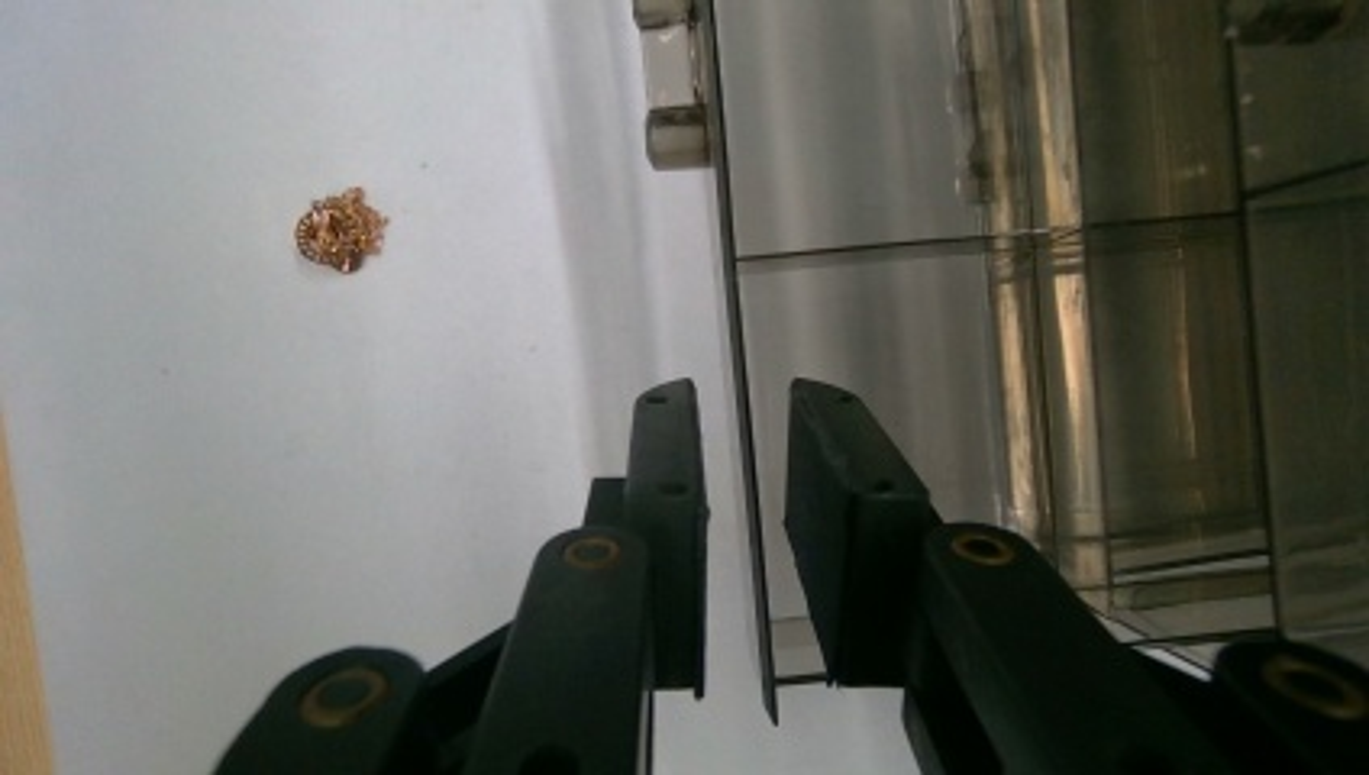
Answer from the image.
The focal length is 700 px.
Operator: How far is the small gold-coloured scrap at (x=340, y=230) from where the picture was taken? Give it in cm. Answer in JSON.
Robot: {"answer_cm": 16}
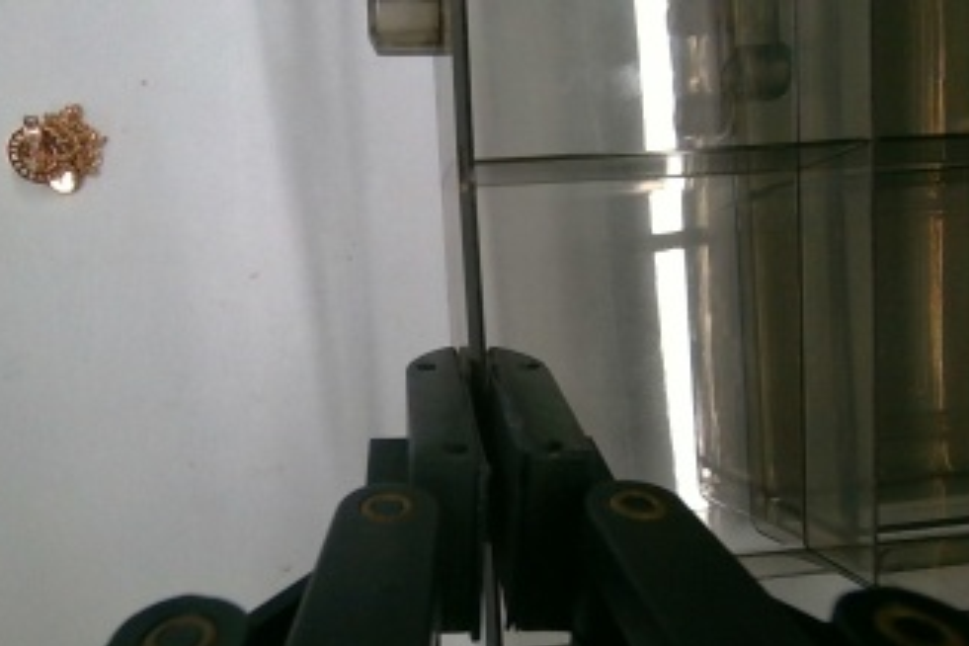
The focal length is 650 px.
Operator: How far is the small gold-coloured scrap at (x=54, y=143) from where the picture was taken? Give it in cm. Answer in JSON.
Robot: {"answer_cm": 15}
